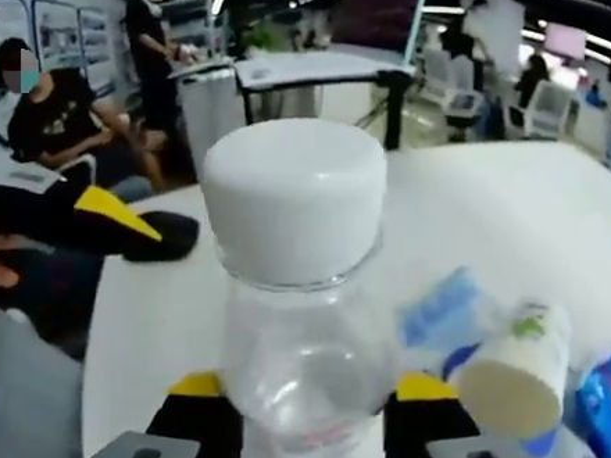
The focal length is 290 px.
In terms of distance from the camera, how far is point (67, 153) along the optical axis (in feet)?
3.110

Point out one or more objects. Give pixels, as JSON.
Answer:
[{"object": "clear water bottle", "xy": [303, 361]}]

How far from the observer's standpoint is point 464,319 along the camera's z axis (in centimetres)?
20.2

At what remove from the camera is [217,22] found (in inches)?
134.37

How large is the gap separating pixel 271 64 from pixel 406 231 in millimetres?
403

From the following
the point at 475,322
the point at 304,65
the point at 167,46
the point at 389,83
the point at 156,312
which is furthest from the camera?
the point at 167,46

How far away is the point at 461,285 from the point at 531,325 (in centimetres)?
9.2

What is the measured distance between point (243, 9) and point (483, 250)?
5.010 metres

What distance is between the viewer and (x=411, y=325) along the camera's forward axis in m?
0.203

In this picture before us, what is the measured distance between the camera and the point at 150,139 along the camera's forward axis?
1353mm

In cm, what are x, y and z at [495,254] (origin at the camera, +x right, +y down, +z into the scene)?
(20.7, 2.6, 27.3)

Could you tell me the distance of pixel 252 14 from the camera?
146.50 inches

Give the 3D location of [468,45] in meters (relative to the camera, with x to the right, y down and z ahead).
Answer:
(1.627, -1.886, 2.205)

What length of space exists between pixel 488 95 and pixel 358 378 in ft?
10.621

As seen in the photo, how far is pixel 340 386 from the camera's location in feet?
0.214

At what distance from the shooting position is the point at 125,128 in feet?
3.870

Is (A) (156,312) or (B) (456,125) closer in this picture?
(A) (156,312)

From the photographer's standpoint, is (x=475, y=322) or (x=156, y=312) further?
(x=156, y=312)
